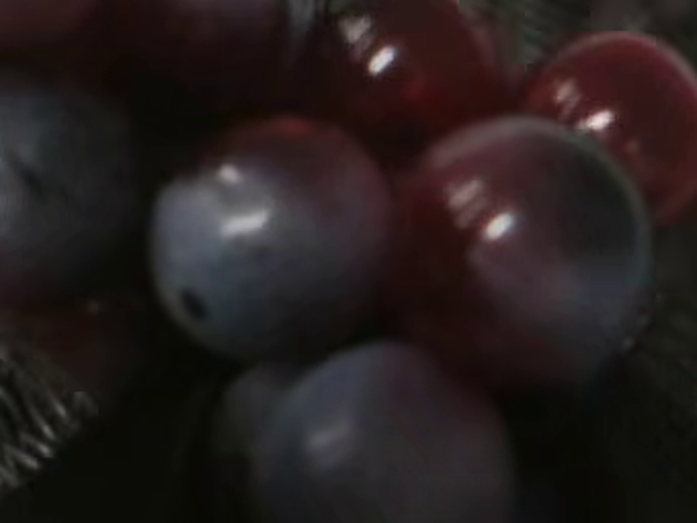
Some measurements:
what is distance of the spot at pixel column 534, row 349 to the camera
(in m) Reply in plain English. The spot at pixel column 534, row 349 is at a depth of 0.082 m.
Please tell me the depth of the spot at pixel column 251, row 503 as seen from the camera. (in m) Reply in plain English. The spot at pixel column 251, row 503 lies at roughly 0.081 m from the camera.
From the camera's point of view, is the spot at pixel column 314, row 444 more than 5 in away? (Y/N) N
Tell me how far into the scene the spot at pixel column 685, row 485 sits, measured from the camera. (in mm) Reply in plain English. The spot at pixel column 685, row 485 appears at a camera distance of 78 mm.
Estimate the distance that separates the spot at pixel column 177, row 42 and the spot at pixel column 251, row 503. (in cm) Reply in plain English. In the real scene, the spot at pixel column 177, row 42 and the spot at pixel column 251, row 503 are separated by 4.3 cm, point to point.
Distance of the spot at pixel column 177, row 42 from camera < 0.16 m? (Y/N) Y
